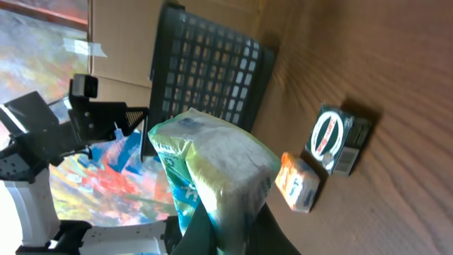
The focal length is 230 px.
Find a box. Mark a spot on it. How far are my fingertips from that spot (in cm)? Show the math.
Where the fingertips would meet: pixel (224, 211), depth: about 9.5 cm
Box: pixel (340, 131), depth: about 23.7 cm
Forward = object depth - fingertip depth = 23.7 - 9.5 = 14.2 cm
Right of the fingertips: about 12.1 cm
Down from the fingertips: about -3.0 cm
Total distance = sqrt(forward^2 + right^2 + down^2) = sqrt(14.2^2 + 12.1^2 + (-3.0)^2) = 18.9 cm
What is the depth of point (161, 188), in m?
1.242
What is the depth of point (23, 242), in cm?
49.4
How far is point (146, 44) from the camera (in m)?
0.896
